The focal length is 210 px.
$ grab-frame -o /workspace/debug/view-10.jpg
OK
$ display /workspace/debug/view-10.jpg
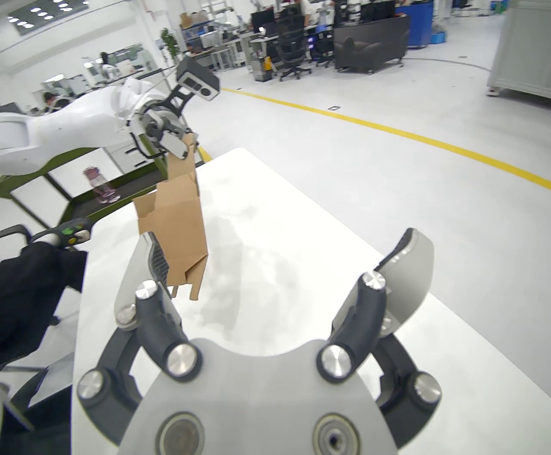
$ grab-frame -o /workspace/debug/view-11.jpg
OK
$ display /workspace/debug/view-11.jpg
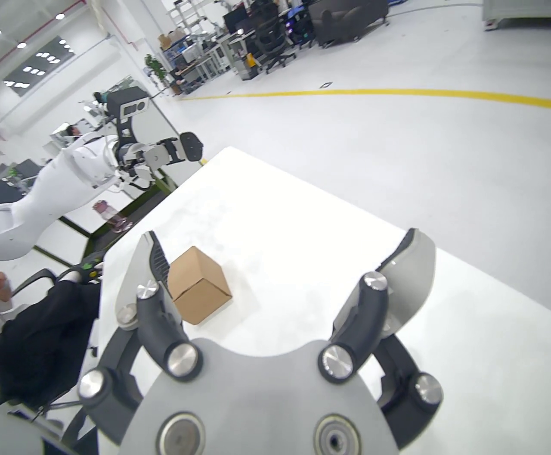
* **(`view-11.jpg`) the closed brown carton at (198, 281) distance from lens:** 31.0 cm.
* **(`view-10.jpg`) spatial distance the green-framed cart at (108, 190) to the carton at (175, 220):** 95.0 cm.
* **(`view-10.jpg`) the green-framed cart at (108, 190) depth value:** 96.6 cm.
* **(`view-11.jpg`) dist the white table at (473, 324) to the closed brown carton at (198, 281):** 34.6 cm.
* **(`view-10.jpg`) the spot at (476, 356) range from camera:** 23.4 cm.
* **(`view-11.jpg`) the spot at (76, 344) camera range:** 58.8 cm.
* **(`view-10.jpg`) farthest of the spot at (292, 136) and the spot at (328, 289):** The spot at (292, 136).
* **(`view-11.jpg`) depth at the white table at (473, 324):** 19.7 cm.
